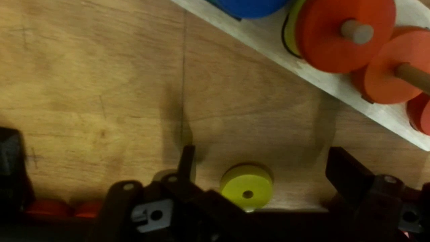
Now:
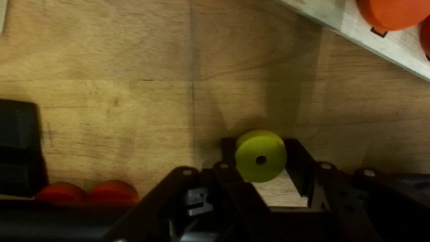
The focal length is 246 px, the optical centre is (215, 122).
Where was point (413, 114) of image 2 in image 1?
[389, 163]
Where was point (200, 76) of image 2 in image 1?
[189, 117]
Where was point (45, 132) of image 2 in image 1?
[29, 156]
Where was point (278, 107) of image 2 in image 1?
[264, 149]
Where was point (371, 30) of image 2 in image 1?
[361, 97]
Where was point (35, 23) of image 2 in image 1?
[15, 54]
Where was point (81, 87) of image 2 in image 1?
[66, 119]
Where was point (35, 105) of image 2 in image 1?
[18, 131]
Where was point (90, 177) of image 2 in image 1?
[76, 196]
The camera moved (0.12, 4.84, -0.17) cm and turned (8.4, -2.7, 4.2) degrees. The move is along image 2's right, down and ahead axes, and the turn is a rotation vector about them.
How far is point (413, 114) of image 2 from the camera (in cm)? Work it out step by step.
In image 1: (389, 163)
Lens distortion: small
Without the rotation = (389, 163) rotated by (-8.4, 2.7, -4.2) degrees = (417, 189)
Shift in y = 189 - 114 = 75 px
Pixels from centre = 189 - 122 = 67 px
Depth = (focal length * move down - pixels from centre * move ahead) / shift = (246 * 4.84 - 67 * (-0.17)) / 75 = (1190.64 - (-11.39)) / 75 = 1202.03 / 75 = 16.0 cm
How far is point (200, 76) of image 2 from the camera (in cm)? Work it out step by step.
In image 1: (189, 117)
Lens distortion: small
Without the rotation = (189, 117) rotated by (-8.4, 2.7, -4.2) degrees = (202, 155)
Shift in y = 155 - 76 = 79 px
Pixels from centre = 155 - 122 = 33 px
Depth = (focal length * move down - pixels from centre * move ahead) / shift = (246 * 4.84 - 33 * (-0.17)) / 79 = (1190.64 - (-5.61)) / 79 = 1196.25 / 79 = 15.1 cm
